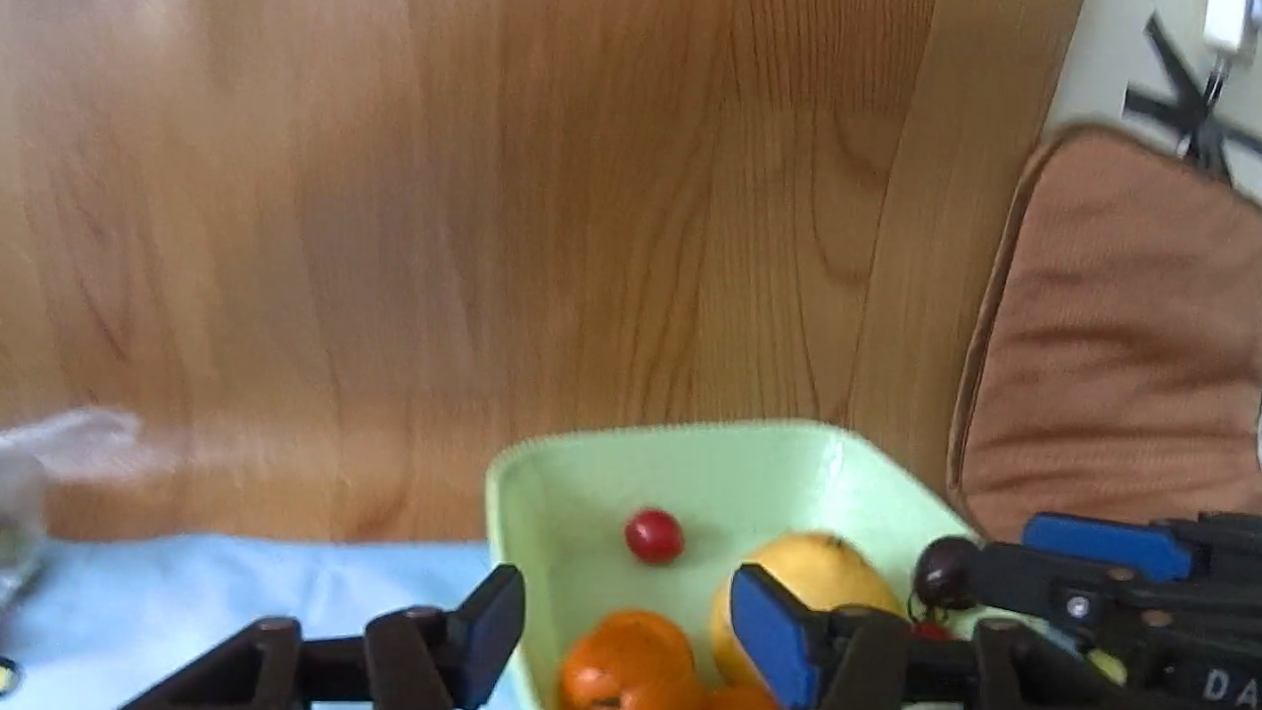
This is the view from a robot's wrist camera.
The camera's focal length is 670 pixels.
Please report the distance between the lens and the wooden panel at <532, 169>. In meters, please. 0.259 m.
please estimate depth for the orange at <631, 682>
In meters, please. 0.168 m.
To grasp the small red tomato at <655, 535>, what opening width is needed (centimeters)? 2.4 cm.
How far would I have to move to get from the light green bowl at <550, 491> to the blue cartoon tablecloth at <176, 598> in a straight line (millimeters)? 180 mm.
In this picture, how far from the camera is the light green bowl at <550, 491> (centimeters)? 28.4 cm.
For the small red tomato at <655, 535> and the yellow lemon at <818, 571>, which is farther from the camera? The small red tomato.
